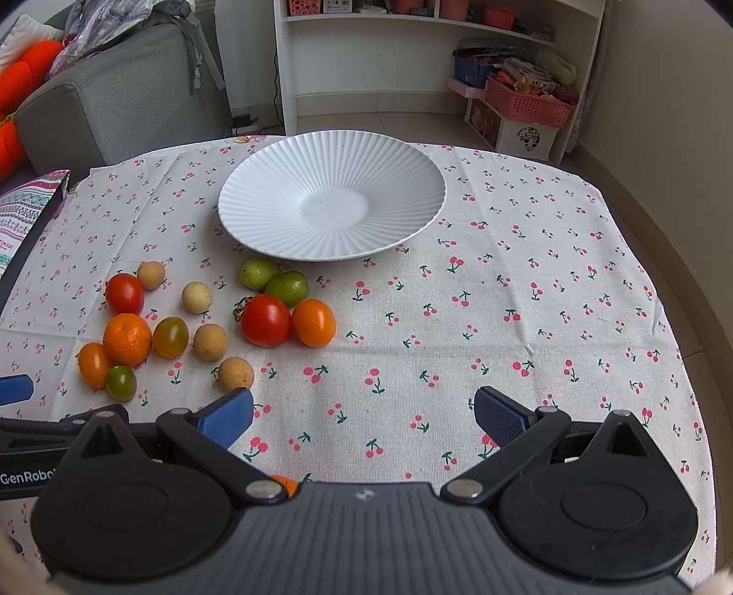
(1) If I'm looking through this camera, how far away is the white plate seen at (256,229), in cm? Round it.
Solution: 27 cm.
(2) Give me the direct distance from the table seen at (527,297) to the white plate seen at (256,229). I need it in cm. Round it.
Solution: 24 cm.
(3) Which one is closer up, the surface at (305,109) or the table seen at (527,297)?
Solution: The table seen at (527,297).
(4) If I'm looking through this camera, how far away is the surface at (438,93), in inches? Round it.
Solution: 46 in.
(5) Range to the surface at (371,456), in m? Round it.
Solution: 0.20 m.
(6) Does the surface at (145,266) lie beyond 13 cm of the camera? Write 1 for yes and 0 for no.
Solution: 1
